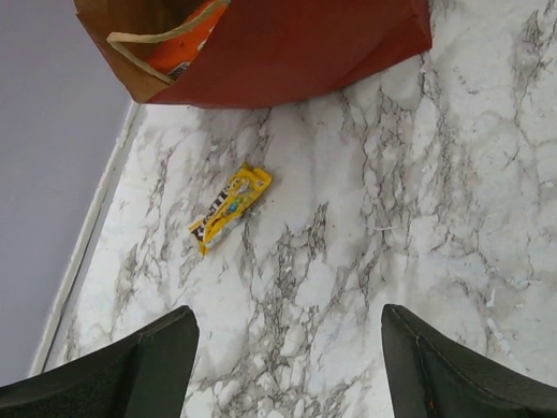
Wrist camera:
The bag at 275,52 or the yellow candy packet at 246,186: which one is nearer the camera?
the bag
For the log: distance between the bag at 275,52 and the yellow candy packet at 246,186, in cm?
about 17.5 centimetres
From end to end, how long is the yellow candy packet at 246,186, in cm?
about 11.9 centimetres
